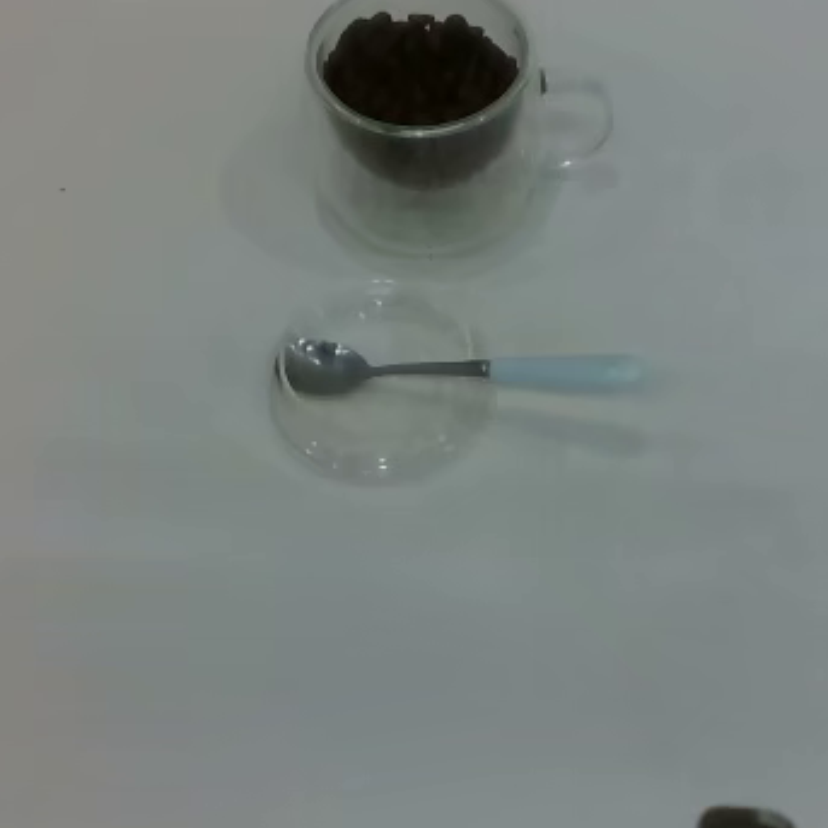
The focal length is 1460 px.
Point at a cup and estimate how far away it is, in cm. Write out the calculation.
Position in the image: (440, 189)
Opposite edges: (326, 11), (524, 209)
Span in pixels = √((524 - 326)² + (209 - 11)²) = 280 px
True span ≈ 11.1 cm
Distance = focal length × true span / span in pixels = 1460 × 11.1 / 280 = 57.9 cm
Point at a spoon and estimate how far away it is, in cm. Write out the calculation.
Position in the image: (322, 365)
Opposite edges: (278, 366), (640, 366)
Span in pixels = 640 - 278 = 362 px
True span ≈ 14.0 cm
Distance = focal length × true span / span in pixels = 1460 × 14.0 / 362 = 56.5 cm
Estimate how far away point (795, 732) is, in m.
0.492
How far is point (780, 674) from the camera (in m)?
0.503
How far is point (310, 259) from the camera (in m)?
0.600
